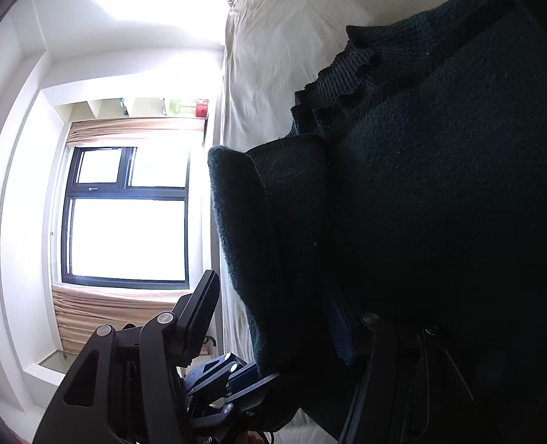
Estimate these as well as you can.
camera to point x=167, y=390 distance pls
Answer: 4 centimetres
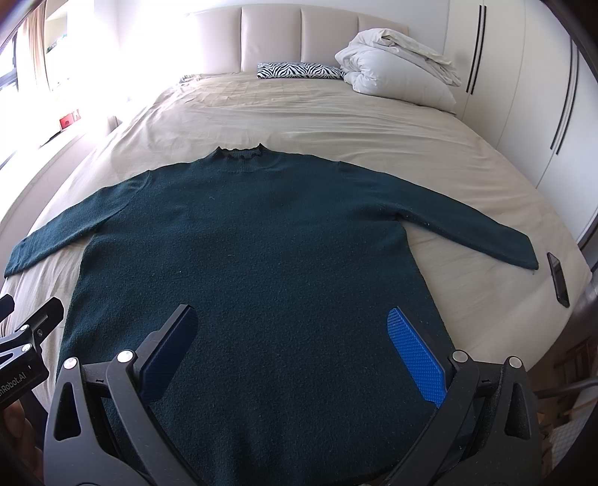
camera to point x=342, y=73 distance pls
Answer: 118 centimetres
